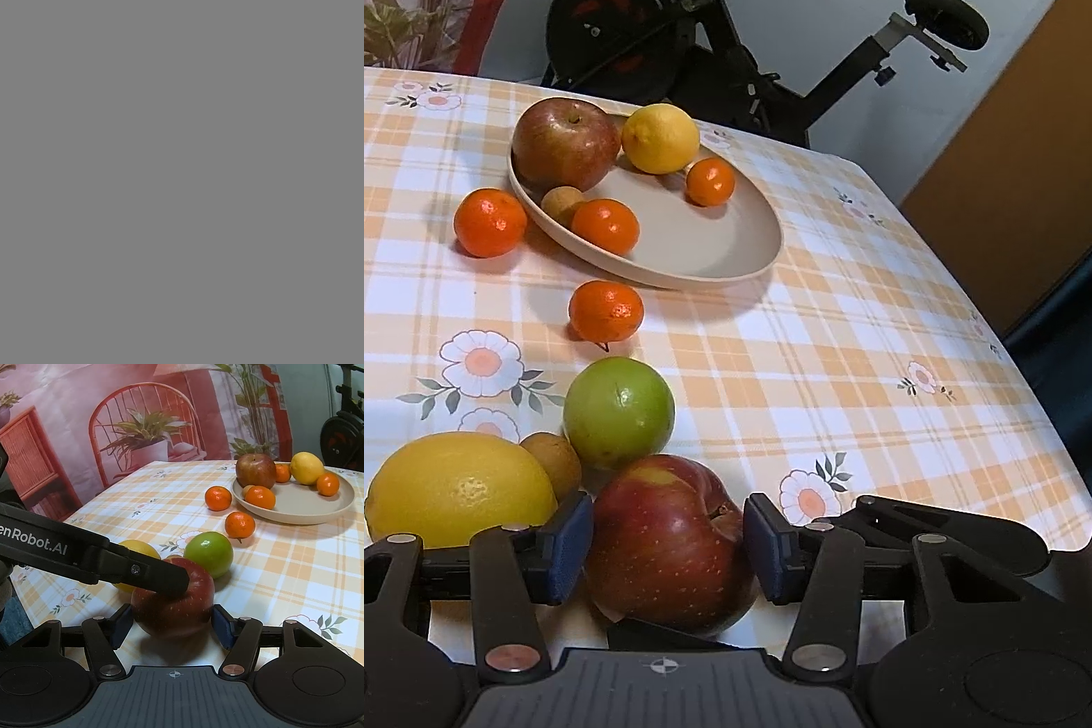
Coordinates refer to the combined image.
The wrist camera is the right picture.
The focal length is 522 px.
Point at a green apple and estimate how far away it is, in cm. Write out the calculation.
Position in the image: (618, 412)
Edge pixels: (564, 434), (669, 389)
Apparent span = sqrt((669 - 564)**2 + (434 - 389)**2) = 114 px
Actual span ~ 4.6 cm
Distance = focal length * actual span / apparent span = 522 * 4.6 / 114 = 21.1 cm
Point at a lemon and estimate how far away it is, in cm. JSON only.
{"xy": [461, 490], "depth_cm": 14.2}
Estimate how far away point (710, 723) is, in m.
0.049
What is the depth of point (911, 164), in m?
1.259
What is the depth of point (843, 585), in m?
0.079
